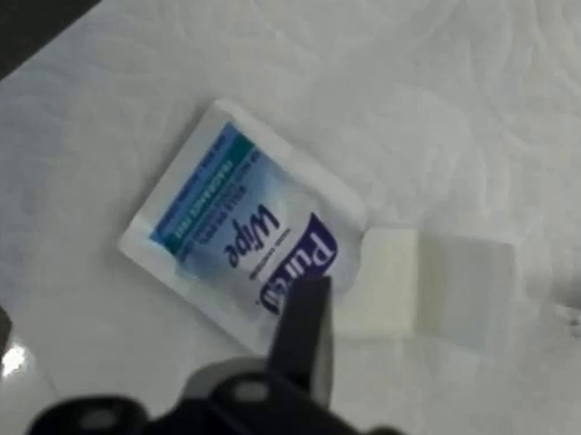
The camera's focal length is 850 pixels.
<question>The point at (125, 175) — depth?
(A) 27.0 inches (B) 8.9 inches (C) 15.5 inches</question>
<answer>(B)</answer>
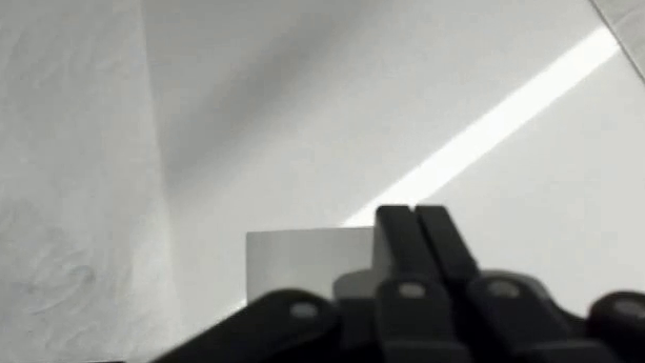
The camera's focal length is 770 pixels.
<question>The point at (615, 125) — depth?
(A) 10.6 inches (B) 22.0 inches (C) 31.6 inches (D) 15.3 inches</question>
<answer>(A)</answer>
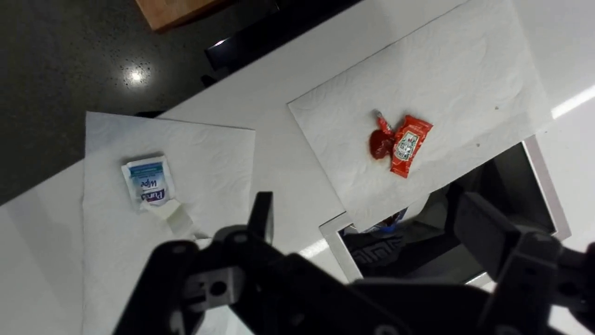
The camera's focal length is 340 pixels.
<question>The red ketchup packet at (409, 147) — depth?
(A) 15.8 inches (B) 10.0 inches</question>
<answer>(A)</answer>
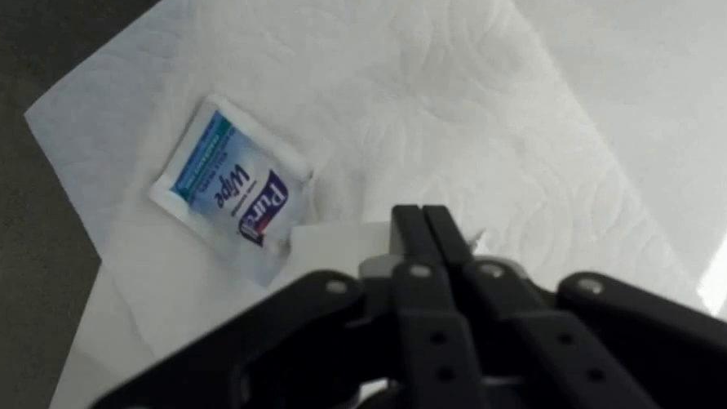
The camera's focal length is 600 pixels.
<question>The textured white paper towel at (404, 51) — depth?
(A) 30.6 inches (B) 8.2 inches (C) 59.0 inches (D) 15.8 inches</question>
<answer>(B)</answer>
